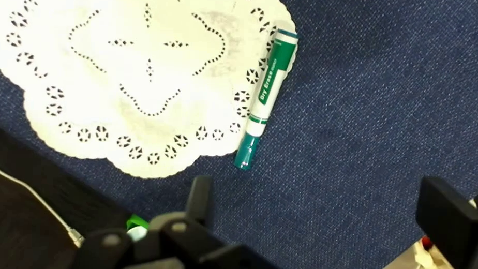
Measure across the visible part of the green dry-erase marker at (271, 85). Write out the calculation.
True size ≈ 13.0 cm
Edges: (245, 169), (289, 31)
Size in pixels = √((289 − 245)² + (169 − 31)²) = 145 px
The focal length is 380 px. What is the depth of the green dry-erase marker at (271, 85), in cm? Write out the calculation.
Distance from the camera = focal length × true size ÷ size in pixels = 380 × 13.0 ÷ 145 = 34.1 cm
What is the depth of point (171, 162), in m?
0.359
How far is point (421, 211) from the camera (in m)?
0.158
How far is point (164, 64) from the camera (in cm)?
32.7
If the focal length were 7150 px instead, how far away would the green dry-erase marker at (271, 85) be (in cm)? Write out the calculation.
Distance from the camera = focal length × true size ÷ size in pixels = 7150 × 13.0 ÷ 145 = 641.0 cm
